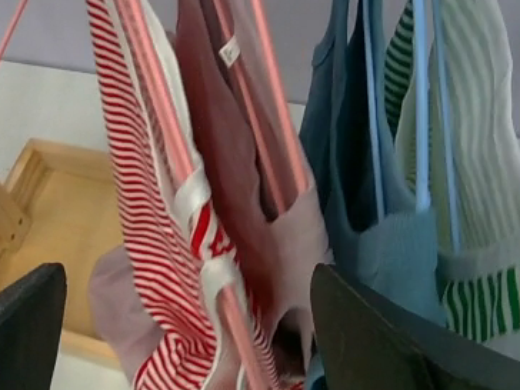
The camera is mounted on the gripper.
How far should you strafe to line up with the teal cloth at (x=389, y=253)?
right 6.8 centimetres
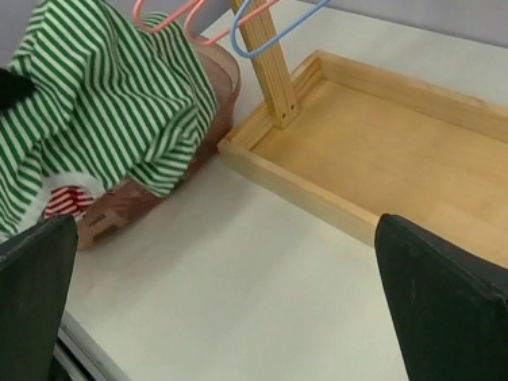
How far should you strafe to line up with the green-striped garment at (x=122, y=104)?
left 10.6 centimetres
